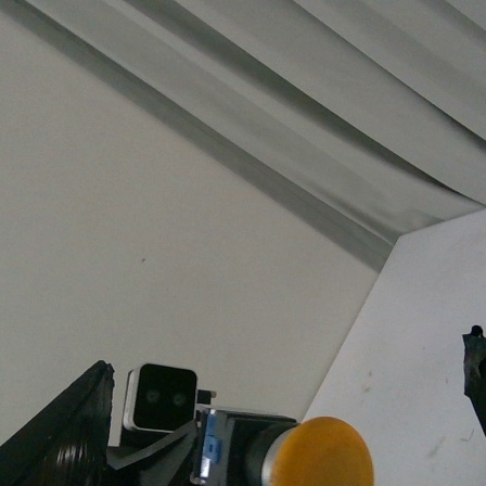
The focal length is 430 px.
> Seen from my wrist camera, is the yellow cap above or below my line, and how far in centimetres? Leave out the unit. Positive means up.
-3.5
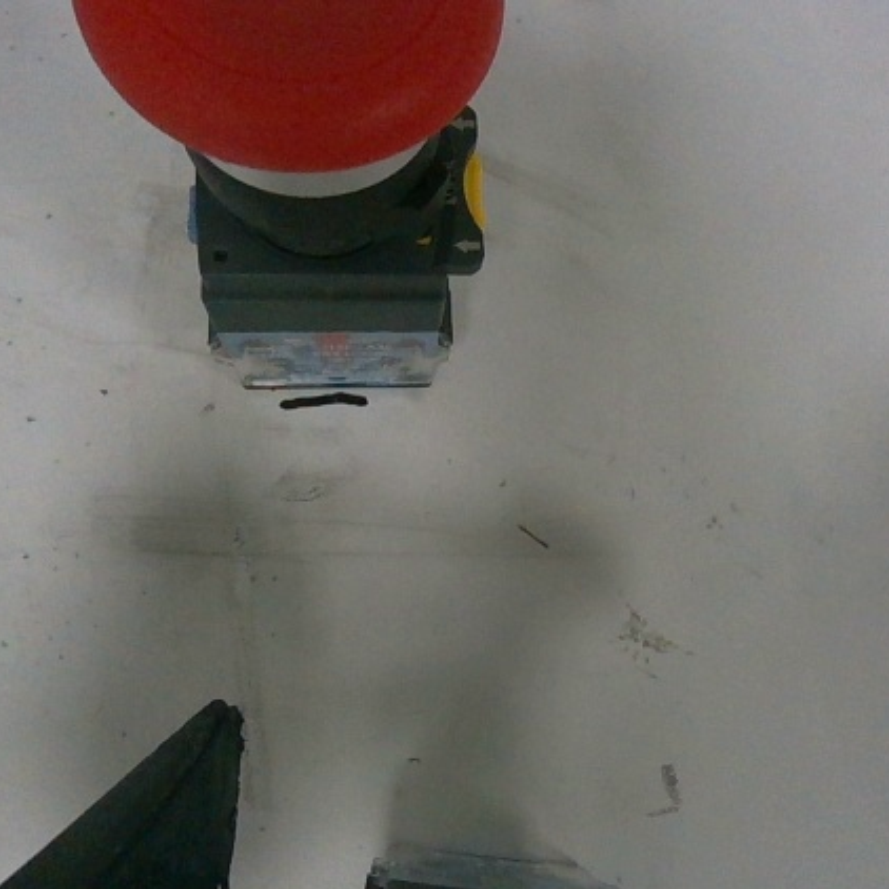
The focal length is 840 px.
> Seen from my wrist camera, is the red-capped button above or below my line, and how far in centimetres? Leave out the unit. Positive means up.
+6.6
